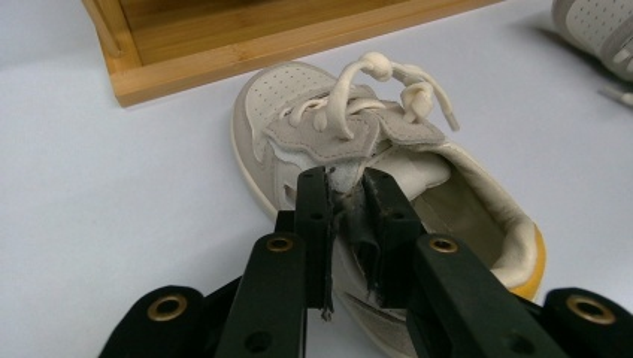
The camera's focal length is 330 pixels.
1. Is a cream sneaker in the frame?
Yes
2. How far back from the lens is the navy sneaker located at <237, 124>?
I can't tell, because I don't see any navy sneaker.
